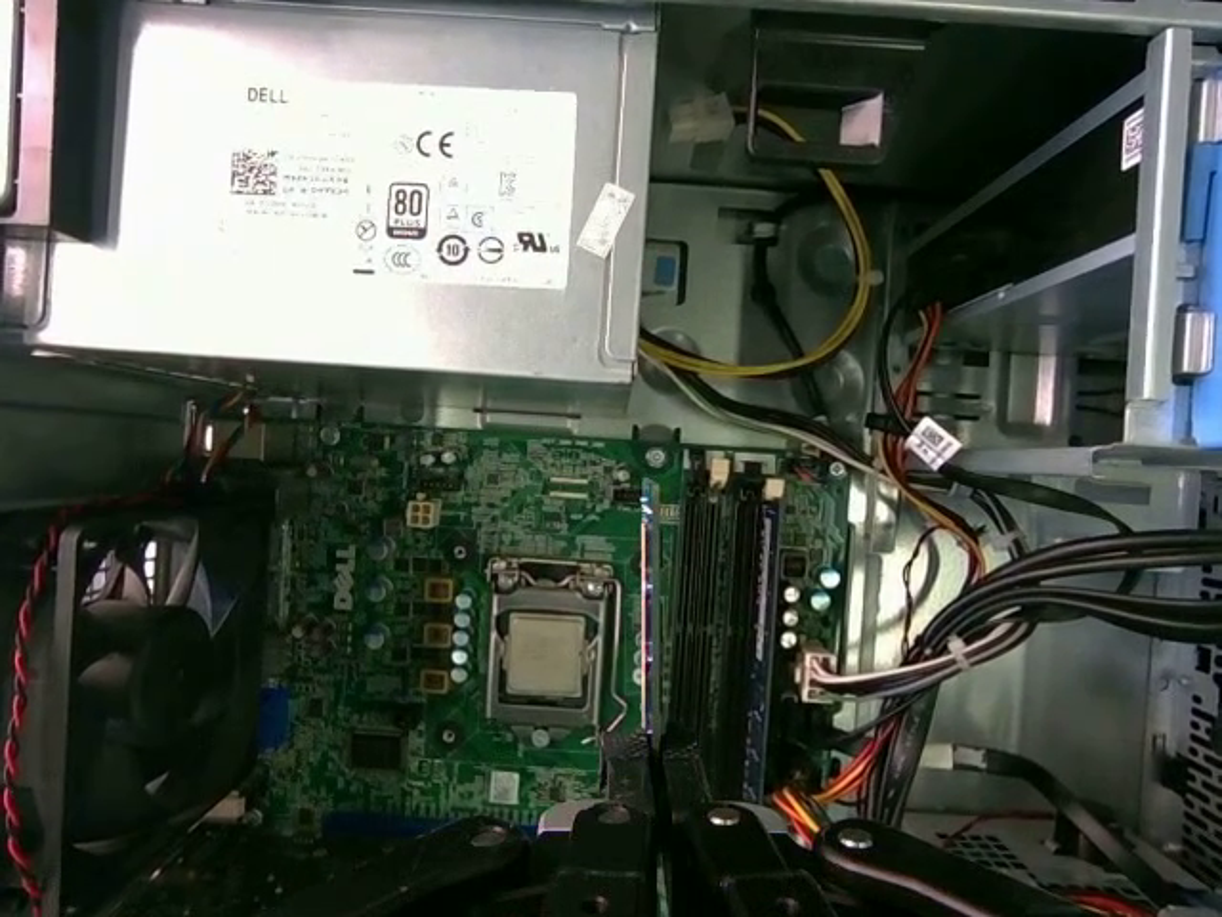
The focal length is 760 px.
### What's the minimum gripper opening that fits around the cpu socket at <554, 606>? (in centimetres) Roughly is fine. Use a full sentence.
Measured across, the cpu socket at <554, 606> comes to 5 centimetres.

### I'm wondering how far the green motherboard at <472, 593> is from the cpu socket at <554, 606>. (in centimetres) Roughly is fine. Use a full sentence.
The real-world distance between the cpu socket at <554, 606> and the green motherboard at <472, 593> is approximately 3 centimetres.

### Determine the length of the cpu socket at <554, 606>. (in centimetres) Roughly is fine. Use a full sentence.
The overall length of the cpu socket at <554, 606> works out to 7 centimetres.

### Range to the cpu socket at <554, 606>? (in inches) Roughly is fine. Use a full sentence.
From the viewpoint of this photo, the cpu socket at <554, 606> is 12 inches away.

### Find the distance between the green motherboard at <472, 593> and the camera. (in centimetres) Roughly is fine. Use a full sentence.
The range from the camera to the green motherboard at <472, 593> is 30 centimetres.

